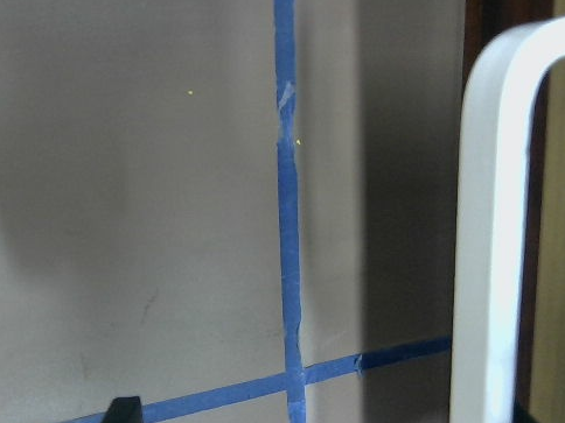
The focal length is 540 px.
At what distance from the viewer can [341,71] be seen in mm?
262

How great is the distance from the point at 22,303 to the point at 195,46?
13.2cm

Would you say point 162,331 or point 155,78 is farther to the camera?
point 162,331

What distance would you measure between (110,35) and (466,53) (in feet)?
0.583

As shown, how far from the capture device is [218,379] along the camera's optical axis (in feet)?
0.869

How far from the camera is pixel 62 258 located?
0.227 meters

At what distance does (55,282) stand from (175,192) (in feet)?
0.210

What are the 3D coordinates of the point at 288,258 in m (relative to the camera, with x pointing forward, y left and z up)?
(0.268, -0.003, -0.023)

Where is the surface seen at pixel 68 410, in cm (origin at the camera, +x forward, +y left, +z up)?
(23.9, 9.6, -9.0)

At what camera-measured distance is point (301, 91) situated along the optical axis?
0.256 m

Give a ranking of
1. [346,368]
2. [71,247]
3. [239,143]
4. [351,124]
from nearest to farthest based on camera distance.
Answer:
1. [71,247]
2. [239,143]
3. [351,124]
4. [346,368]

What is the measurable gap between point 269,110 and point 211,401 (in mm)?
144

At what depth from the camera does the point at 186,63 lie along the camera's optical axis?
23.3 centimetres

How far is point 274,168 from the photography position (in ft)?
0.844

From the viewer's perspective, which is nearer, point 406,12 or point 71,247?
point 71,247

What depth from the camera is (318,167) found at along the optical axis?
0.872 ft

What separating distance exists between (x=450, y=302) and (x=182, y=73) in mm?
194

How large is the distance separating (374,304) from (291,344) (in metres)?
0.050

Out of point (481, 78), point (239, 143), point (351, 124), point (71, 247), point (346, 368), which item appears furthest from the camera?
point (346, 368)

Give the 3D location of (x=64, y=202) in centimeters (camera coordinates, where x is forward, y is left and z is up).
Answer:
(22.4, 9.1, 0.4)

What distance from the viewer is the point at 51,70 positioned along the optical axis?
213 millimetres

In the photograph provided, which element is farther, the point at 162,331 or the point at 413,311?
the point at 413,311

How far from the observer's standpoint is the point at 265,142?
0.253 m
